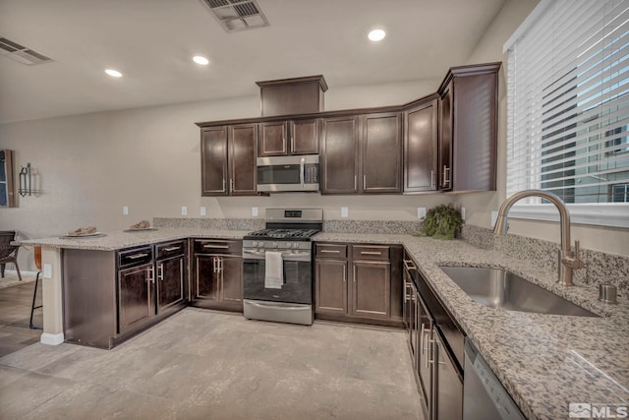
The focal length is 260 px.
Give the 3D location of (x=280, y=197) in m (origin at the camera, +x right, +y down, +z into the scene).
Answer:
(-0.47, -0.18, 3.55)

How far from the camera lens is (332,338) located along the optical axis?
2518mm

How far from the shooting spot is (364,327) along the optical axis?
9.01 ft

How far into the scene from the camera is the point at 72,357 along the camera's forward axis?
222 centimetres

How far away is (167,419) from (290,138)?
8.92 feet

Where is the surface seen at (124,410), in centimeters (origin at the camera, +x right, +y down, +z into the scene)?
(-121, 128, 165)

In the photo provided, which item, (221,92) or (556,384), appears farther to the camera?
(221,92)

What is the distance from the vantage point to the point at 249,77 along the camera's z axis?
3.12 metres

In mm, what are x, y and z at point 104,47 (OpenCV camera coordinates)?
(-2043, -1579, 2512)

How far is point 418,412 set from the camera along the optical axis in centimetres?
164

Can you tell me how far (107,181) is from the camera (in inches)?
168

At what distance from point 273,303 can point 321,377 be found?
104 centimetres

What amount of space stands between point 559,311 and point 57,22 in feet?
12.8

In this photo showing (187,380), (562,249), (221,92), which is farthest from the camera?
(221,92)

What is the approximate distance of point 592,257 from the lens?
3.70 ft

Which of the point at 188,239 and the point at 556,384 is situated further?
the point at 188,239

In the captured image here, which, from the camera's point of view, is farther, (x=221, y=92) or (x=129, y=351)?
(x=221, y=92)

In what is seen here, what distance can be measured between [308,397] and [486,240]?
184cm

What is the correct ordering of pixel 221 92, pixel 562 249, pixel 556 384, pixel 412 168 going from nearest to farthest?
pixel 556 384, pixel 562 249, pixel 412 168, pixel 221 92

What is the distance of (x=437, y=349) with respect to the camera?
1.23 metres

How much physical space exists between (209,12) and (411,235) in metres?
2.88

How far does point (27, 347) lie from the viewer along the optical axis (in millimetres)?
2361

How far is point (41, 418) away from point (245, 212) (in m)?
2.54
